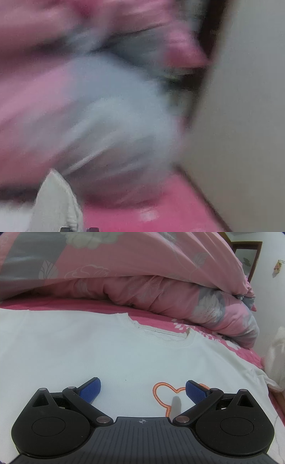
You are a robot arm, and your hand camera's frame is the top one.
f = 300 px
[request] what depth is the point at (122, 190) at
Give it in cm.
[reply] About 44.6 centimetres
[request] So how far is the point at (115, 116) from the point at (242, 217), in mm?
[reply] About 1123 millimetres
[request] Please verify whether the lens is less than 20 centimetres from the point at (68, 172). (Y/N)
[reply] N
